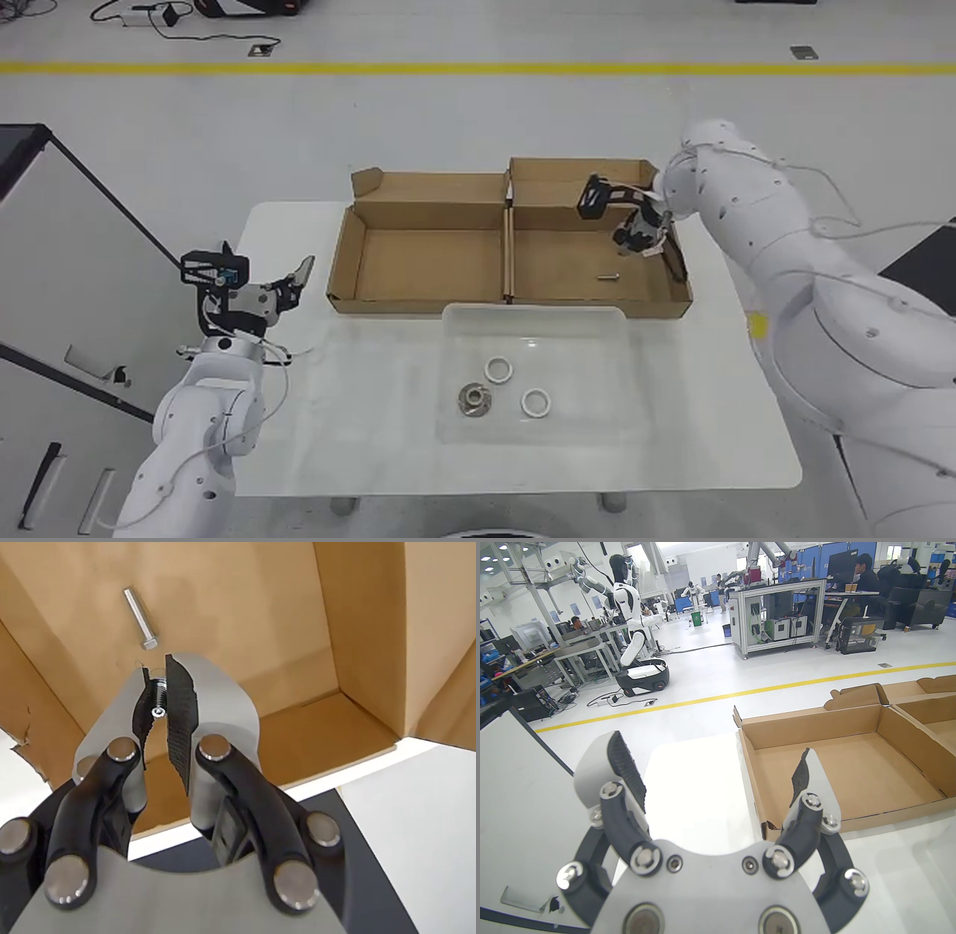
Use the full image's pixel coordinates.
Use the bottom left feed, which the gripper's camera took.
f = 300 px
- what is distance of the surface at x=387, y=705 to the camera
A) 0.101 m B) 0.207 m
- B
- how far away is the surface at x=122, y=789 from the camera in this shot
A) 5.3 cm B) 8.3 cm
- B
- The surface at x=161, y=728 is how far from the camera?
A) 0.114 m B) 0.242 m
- B
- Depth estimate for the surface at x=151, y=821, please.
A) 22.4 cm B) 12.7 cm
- A
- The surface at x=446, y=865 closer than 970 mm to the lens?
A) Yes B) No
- B
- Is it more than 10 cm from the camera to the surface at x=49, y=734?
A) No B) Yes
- B
